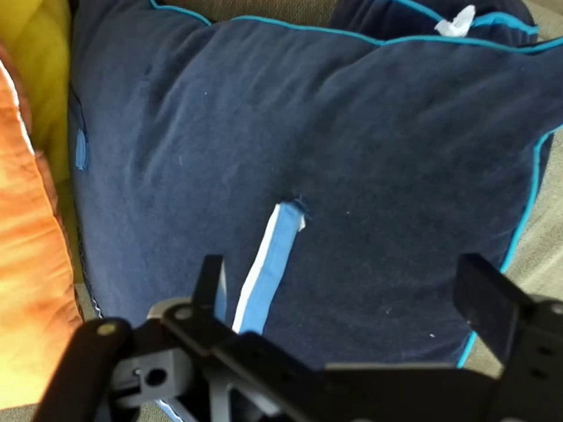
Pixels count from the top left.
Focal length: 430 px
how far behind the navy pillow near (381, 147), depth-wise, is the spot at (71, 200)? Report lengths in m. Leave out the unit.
0.203

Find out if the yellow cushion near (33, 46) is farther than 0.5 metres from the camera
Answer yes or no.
no

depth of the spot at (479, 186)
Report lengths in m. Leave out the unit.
0.200

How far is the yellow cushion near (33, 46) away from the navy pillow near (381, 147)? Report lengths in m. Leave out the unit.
0.324

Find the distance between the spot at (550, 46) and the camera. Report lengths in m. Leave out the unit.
0.203

